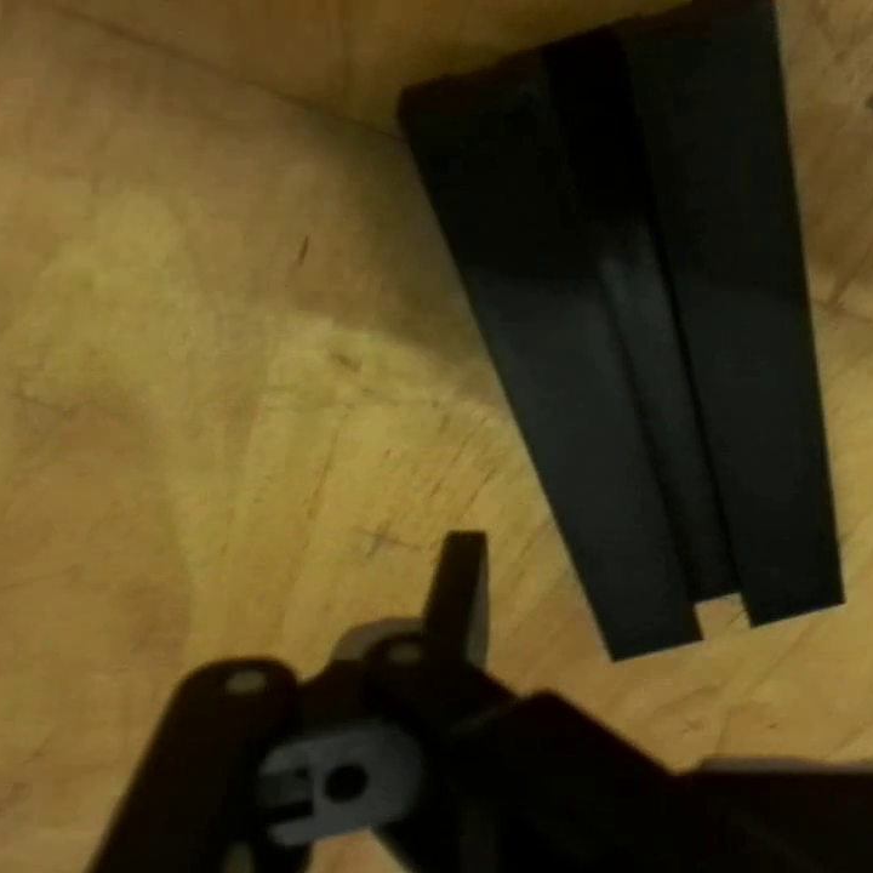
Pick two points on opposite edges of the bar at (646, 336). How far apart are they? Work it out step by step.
Actual span ≈ 6.3 cm
Opposite edges: (499, 379), (807, 291)
Span in the image = sqrt((807 - 499)^2 + (379 - 291)^2) = 320 px
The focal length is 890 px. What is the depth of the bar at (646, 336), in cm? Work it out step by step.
Depth = focal length * actual span / span in the image = 890 * 6.3 / 320 = 17.5 cm
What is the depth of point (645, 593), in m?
0.216
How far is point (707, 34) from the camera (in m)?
0.145
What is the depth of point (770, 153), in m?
0.158
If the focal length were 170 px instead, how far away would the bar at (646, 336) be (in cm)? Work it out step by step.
Depth = focal length * actual span / span in the image = 170 * 6.3 / 320 = 3.3 cm
